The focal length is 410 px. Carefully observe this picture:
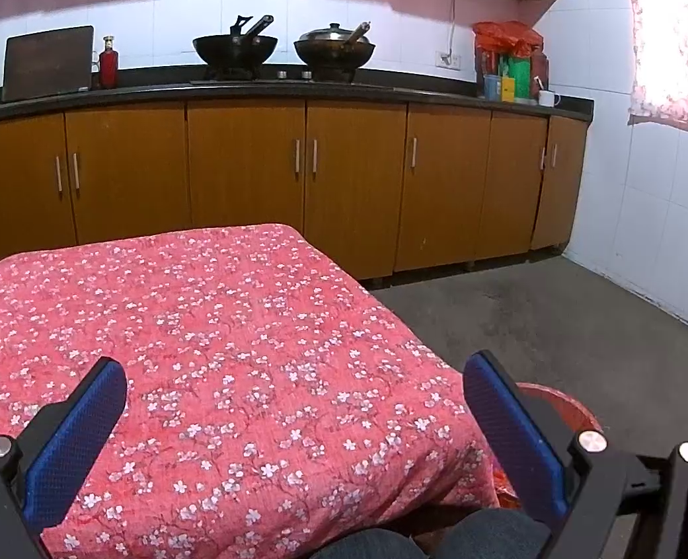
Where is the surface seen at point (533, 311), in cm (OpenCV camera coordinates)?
(77.8, 14.3, 154.1)

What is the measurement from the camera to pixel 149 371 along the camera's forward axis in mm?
359

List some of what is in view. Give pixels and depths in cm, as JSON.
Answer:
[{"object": "red floral cloth", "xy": [191, 353], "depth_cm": 39.1}]

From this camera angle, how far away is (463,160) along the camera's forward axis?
1.555 meters

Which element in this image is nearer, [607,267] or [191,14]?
[191,14]

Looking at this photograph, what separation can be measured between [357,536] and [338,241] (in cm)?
123.2

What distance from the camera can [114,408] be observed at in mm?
99

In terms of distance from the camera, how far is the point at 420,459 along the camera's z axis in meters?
0.316

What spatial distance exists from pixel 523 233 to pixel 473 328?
724 mm

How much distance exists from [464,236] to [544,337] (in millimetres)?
572

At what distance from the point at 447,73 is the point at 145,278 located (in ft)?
6.656

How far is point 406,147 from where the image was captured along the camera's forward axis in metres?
1.431

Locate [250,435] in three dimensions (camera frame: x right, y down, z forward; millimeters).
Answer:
(-72, 127, 306)

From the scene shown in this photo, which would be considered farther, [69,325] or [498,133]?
[498,133]

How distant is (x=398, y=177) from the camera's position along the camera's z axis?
4.814 ft

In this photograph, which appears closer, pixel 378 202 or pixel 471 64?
pixel 378 202

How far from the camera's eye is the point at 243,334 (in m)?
0.436

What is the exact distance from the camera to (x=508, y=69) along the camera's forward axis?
6.279 feet
